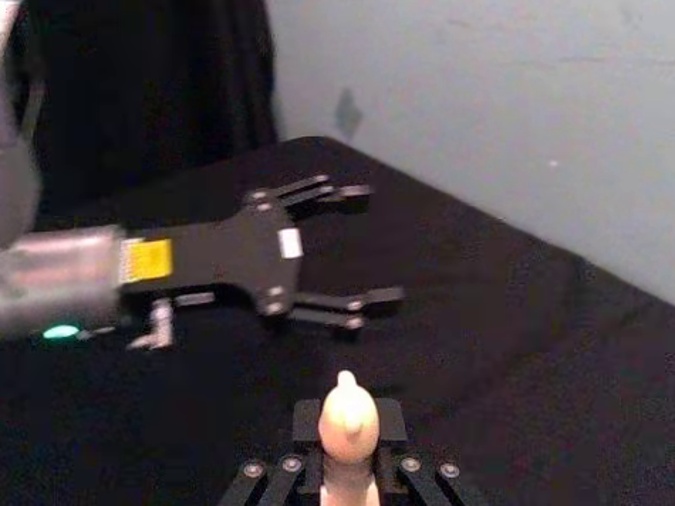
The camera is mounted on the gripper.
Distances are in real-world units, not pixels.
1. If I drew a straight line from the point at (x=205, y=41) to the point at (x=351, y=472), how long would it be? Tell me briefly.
Somewhere around 0.822 meters.
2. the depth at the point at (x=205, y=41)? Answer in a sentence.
The depth is 0.844 meters.
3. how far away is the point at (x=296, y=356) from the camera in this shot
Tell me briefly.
0.425 meters or so.
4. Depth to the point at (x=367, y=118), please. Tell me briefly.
Looks like 0.713 meters.
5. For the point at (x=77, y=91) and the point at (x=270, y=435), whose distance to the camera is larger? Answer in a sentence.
The point at (x=77, y=91) is deeper.
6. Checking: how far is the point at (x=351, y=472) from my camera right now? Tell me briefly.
About 0.146 meters.
